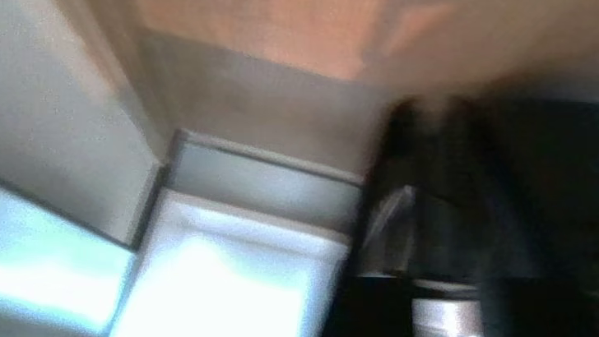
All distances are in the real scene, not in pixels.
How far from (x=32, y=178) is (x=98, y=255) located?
11.2 centimetres

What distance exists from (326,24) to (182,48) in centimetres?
21.4

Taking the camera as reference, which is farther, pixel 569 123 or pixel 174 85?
pixel 174 85

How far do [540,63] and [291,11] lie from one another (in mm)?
237

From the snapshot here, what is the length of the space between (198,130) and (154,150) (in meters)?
0.112

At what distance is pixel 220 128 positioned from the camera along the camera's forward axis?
35.63 inches

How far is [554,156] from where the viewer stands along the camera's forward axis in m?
0.408

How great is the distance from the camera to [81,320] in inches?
24.81

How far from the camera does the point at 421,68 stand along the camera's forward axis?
21.15 inches

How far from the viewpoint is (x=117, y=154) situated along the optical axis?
72.0 centimetres

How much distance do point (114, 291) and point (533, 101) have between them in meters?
0.545

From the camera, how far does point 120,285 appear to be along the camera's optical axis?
72.8 centimetres

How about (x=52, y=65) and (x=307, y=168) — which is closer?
(x=52, y=65)

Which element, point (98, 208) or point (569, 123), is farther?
point (98, 208)

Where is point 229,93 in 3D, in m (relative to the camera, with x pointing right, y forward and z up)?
(-0.091, 0.741, 0.101)

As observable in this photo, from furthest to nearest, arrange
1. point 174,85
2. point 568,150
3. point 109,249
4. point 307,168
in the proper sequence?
point 307,168 > point 174,85 > point 109,249 > point 568,150

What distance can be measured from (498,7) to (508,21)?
0.023 meters

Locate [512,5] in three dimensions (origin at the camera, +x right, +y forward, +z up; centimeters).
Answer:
(16.9, 40.2, 13.0)

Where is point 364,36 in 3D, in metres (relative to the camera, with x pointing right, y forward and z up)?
(0.063, 0.508, 0.127)

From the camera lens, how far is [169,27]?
1.982 ft

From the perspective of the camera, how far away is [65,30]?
48.8cm

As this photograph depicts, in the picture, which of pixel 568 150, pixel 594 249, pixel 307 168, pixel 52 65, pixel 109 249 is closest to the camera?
pixel 594 249

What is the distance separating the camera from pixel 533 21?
416 mm
